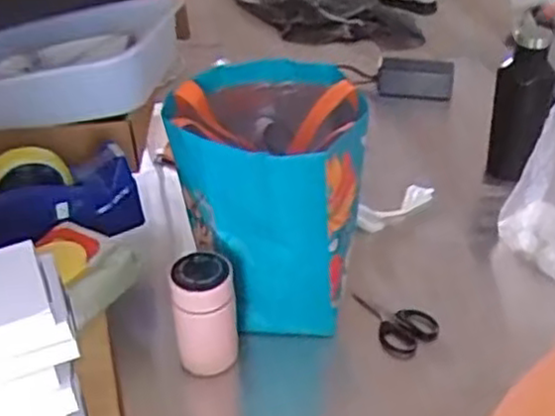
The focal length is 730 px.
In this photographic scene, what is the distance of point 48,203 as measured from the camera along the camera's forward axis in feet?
2.800

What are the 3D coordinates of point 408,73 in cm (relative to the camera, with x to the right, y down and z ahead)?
(23.6, -24.1, 129.3)

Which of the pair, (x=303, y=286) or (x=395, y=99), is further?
(x=395, y=99)

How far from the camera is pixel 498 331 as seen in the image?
0.826 meters

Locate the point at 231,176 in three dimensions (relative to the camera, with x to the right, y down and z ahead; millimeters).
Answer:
(-45, -30, 711)

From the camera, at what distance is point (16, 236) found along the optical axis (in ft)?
2.824

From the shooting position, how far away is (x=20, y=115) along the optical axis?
116.0cm

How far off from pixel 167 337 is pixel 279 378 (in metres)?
0.152

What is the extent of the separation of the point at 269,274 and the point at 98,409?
213mm

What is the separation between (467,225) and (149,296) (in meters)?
0.442

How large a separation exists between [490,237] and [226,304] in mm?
434

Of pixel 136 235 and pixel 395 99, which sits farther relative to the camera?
pixel 395 99

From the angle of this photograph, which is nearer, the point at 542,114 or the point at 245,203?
the point at 245,203

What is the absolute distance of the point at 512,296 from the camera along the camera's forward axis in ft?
2.884

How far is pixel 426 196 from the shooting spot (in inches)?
40.84

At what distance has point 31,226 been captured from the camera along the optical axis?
0.854 metres

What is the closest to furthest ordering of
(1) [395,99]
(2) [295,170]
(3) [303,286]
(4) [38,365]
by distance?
(4) [38,365]
(2) [295,170]
(3) [303,286]
(1) [395,99]

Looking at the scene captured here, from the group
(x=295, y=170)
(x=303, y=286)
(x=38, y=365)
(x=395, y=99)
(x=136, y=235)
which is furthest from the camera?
(x=395, y=99)

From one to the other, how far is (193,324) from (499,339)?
347 millimetres

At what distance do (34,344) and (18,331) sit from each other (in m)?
0.018

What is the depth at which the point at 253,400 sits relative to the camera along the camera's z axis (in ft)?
2.629

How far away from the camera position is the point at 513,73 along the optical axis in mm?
1002

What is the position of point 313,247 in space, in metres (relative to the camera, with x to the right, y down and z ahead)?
(0.037, 0.040, 0.747)
